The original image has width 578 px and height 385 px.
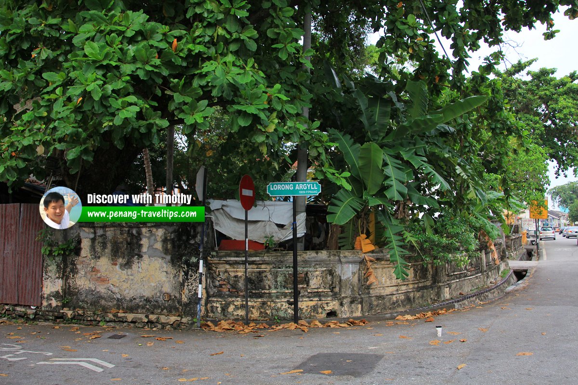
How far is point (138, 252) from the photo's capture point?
948 cm

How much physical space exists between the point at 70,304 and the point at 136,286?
1.44 meters

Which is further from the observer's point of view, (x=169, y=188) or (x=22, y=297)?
(x=169, y=188)

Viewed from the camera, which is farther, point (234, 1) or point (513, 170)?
point (513, 170)

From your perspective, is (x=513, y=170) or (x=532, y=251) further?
(x=532, y=251)

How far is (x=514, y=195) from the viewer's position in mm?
23828

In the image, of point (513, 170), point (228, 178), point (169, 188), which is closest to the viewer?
point (228, 178)

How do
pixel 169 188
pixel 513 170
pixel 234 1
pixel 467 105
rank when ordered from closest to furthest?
pixel 234 1 → pixel 467 105 → pixel 169 188 → pixel 513 170

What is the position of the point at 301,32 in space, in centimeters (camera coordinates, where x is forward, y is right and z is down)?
(816, 19, -253)

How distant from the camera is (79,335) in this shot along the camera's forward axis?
865cm

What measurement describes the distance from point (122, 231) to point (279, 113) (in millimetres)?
3837

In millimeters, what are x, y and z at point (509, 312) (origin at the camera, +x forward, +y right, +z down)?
(10828, 4621, 2505)

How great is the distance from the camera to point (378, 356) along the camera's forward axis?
6.90 m

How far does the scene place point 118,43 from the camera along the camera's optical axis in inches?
278

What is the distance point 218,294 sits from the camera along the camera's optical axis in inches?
371

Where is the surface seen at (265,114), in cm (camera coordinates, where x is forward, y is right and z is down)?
(765, -35, -115)

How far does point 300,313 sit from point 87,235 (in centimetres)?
428

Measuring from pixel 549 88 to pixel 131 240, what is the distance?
30.2m

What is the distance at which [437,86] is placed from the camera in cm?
1184

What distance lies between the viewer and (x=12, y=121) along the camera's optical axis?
8.18m

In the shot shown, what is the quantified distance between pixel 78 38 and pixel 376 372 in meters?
5.87

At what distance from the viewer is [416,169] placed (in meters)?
10.2

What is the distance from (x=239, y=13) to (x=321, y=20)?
6677 millimetres
